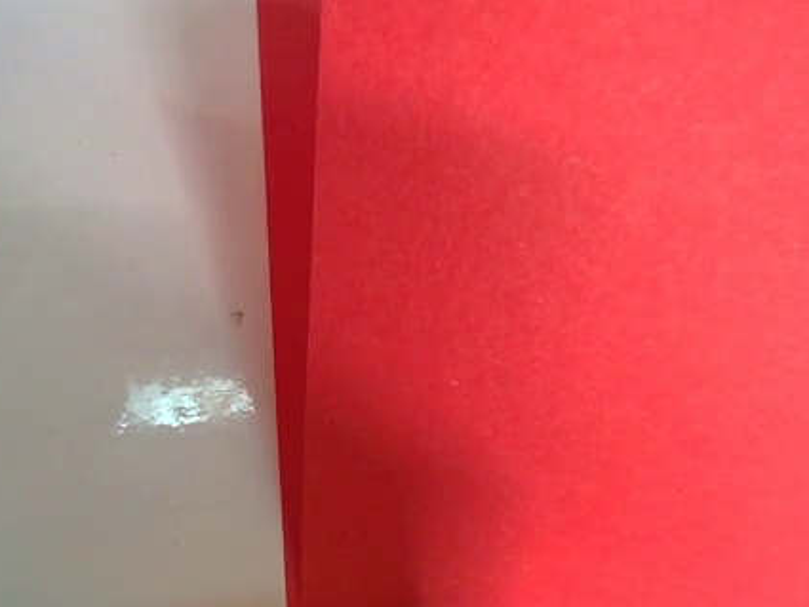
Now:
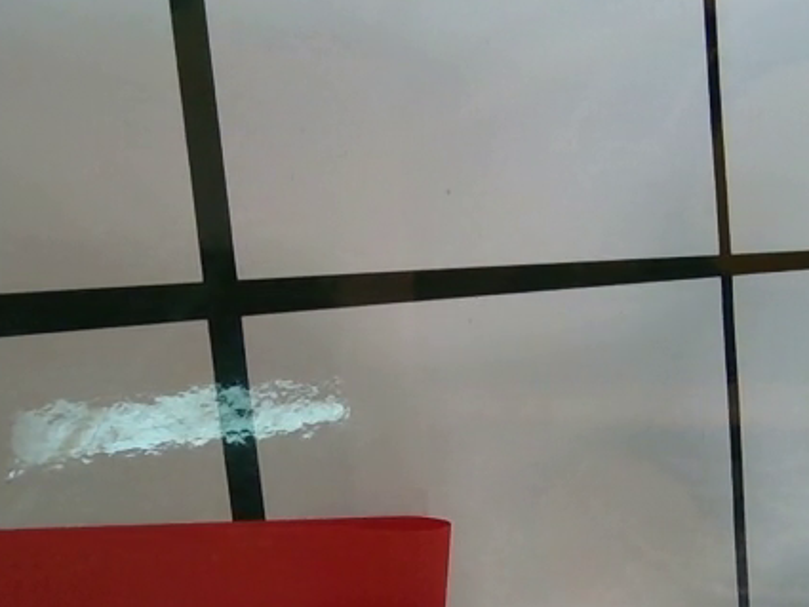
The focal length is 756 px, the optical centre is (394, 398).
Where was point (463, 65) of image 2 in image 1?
out of view
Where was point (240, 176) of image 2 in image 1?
out of view
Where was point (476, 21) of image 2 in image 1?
out of view
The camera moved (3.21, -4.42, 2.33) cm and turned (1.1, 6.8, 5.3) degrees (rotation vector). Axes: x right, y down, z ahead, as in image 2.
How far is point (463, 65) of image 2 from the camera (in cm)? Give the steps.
In image 1: out of view, so can't triangulate
Depth by eye ≈ 10.2 cm
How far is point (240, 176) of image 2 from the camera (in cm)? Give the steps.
In image 1: out of view, so can't triangulate
Depth by eye ≈ 8.3 cm
